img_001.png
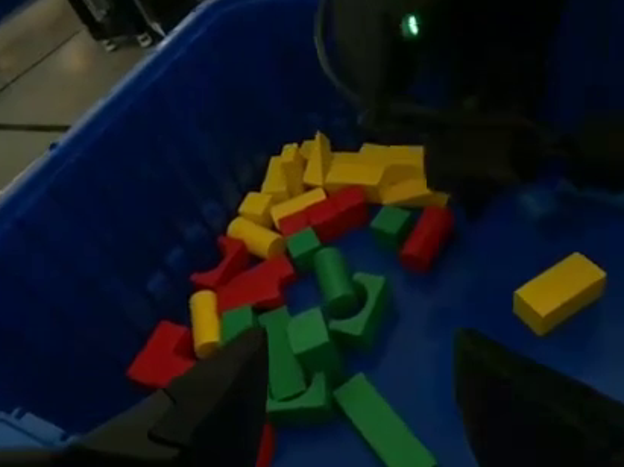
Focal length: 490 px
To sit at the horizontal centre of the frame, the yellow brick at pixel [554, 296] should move left.
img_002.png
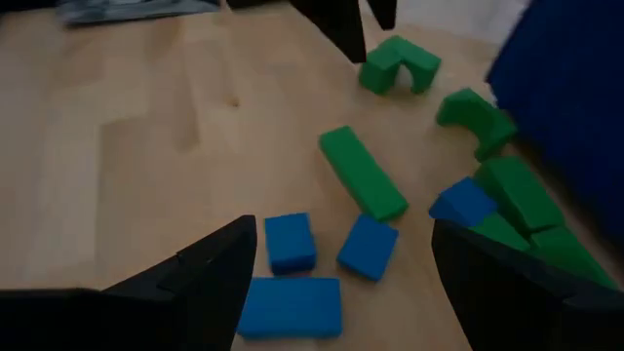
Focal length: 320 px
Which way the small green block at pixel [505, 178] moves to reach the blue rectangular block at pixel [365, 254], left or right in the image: left.
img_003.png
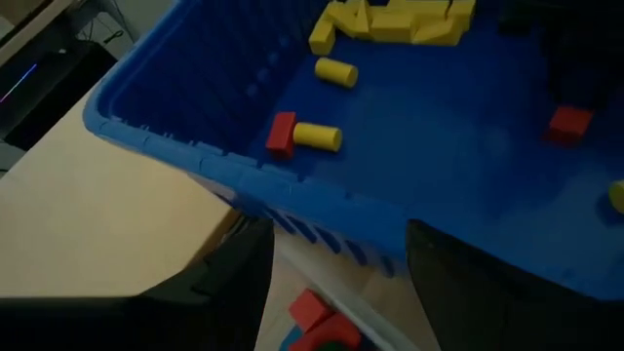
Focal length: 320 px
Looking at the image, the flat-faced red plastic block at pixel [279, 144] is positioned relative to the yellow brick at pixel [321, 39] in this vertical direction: down.
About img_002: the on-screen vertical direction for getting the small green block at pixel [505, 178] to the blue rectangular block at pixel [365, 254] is down
